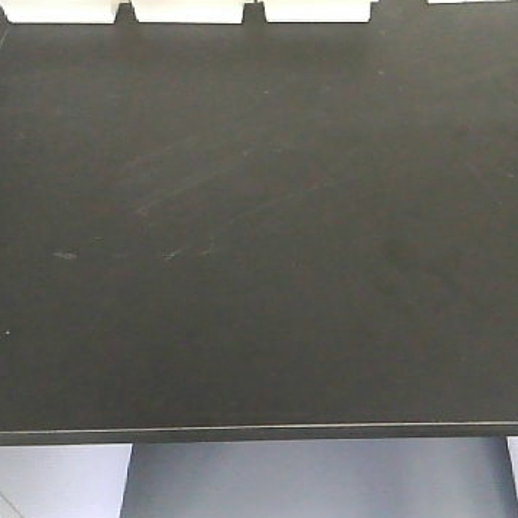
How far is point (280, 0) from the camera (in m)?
0.87
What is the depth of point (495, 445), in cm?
135.7
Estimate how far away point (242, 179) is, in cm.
72.5
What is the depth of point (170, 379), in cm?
57.8
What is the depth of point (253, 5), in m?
0.91
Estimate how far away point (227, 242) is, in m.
0.67
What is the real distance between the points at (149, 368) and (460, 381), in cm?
25.3
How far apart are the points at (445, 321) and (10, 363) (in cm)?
36.5
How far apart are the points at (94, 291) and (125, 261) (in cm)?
3.9
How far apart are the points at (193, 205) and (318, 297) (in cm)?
16.6
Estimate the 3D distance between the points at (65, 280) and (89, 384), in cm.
11.7
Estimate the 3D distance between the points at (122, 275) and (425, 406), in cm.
29.5
